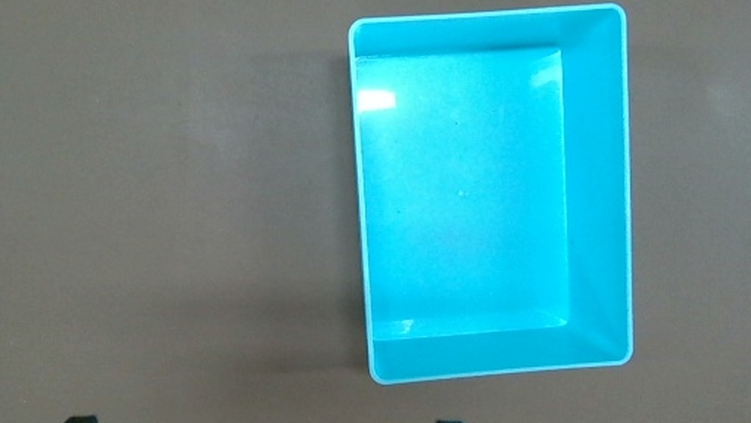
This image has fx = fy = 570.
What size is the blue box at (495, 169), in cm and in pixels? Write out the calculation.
Real size ≈ 32.7 cm
Edges: (486, 12), (507, 371)
Size in the image = √((507 − 486)² + (371 − 12)²) = 360 px
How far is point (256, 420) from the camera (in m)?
0.613
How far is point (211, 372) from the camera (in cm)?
60.8
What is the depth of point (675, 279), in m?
0.611
